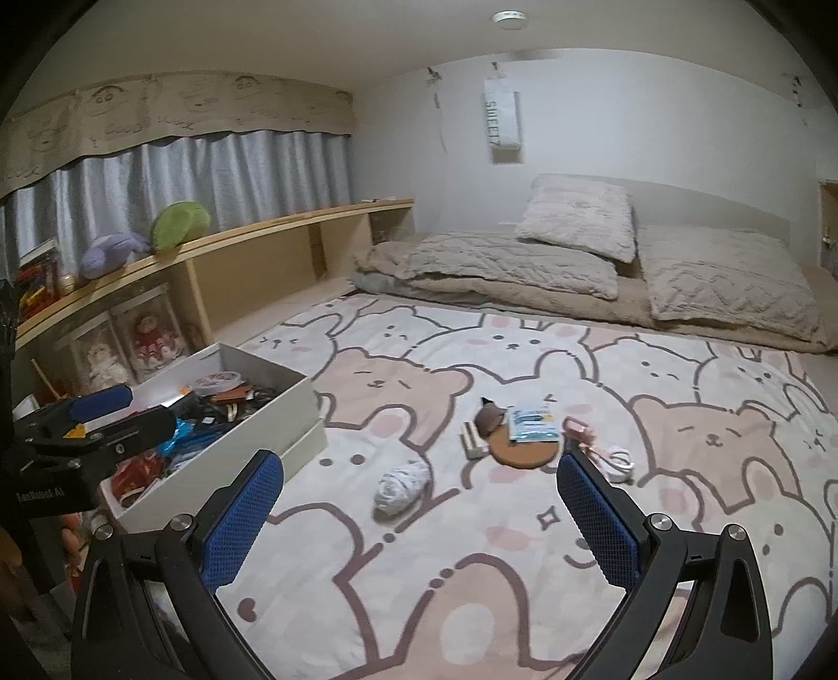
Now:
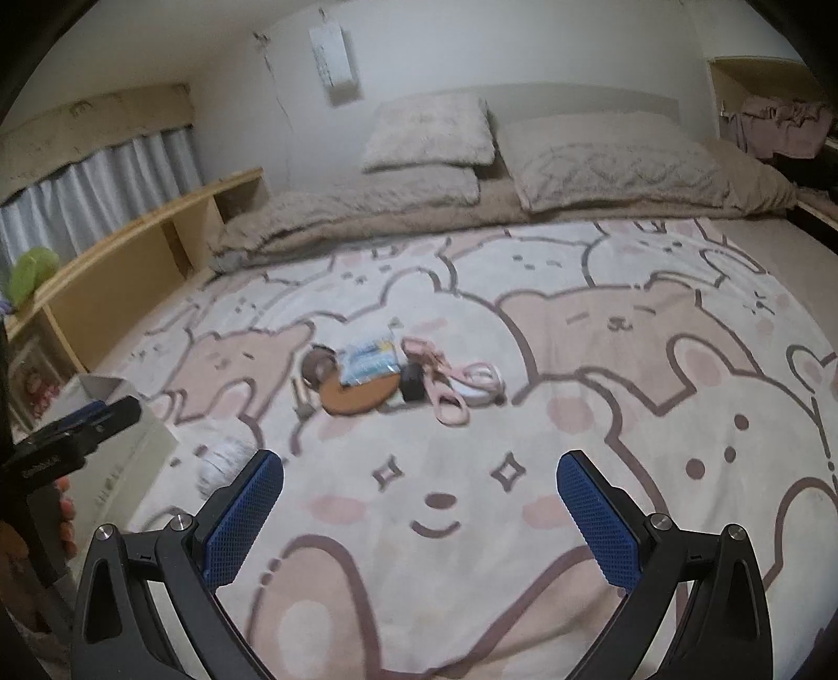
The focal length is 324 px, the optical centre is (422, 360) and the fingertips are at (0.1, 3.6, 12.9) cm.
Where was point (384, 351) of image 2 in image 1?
[546, 421]
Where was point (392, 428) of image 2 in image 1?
[551, 485]
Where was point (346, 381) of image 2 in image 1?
[515, 438]
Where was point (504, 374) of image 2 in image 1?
[634, 462]
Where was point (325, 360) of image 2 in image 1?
[499, 416]
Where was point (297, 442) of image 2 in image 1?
[468, 478]
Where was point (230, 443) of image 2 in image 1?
[414, 466]
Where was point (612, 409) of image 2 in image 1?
[699, 503]
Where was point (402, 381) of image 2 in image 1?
[560, 449]
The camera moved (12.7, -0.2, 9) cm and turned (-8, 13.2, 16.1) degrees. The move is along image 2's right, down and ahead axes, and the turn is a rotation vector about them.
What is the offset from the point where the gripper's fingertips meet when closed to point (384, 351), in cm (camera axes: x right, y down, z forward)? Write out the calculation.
Match in image 1: (546, 421)
Lens distortion: too large to triangulate
Estimated depth ≈ 37.7 cm
Right of the camera = (x − centre x) × depth ÷ focal length = (384 − 422) × 37.7 ÷ 324 = -4.4 cm
Down from the camera = (y − centre y) × depth ÷ focal length = (351 − 360) × 37.7 ÷ 324 = -1.0 cm
Offset = (right, down, depth) − fingertips = (-4.4, -1.0, 37.7) − (0.1, 3.6, 12.9) = (-4.5, -4.6, 24.8) cm
Would closing now pinch that exact spot? no
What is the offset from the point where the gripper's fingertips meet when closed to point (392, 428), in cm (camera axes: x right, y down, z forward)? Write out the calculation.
Match in image 1: (551, 485)
Lens distortion: too large to triangulate
Estimated depth ≈ 29.8 cm
Right of the camera ≈ -2.8 cm
Down from the camera ≈ 6.4 cm
Offset = (right, down, depth) − fingertips = (-2.8, 6.4, 29.8) − (0.1, 3.6, 12.9) = (-2.9, 2.8, 16.9) cm
Would closing now pinch that exact spot? no
